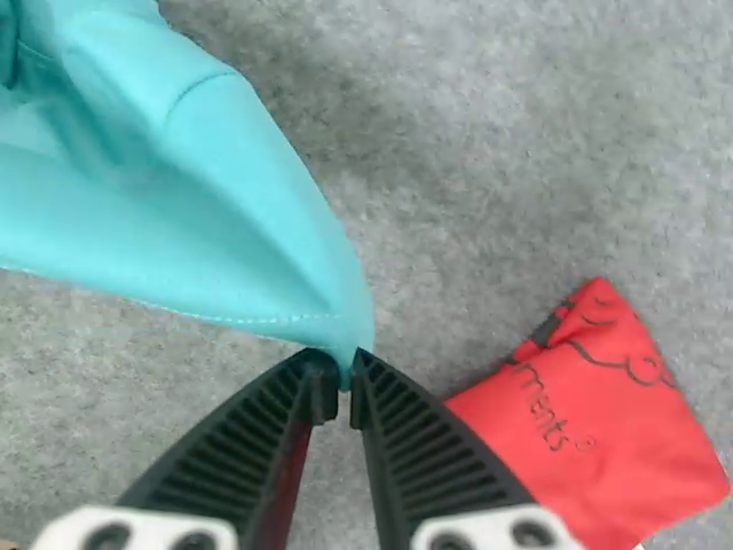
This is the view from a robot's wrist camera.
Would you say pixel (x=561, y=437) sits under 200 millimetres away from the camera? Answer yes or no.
no
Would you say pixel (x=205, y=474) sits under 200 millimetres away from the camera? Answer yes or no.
yes
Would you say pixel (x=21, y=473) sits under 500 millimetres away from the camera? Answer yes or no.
yes
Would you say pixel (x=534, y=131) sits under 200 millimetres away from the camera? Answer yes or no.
no
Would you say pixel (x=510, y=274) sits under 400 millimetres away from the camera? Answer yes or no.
yes
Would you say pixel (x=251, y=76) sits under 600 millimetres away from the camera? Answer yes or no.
yes
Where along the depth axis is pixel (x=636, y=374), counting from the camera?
293 millimetres
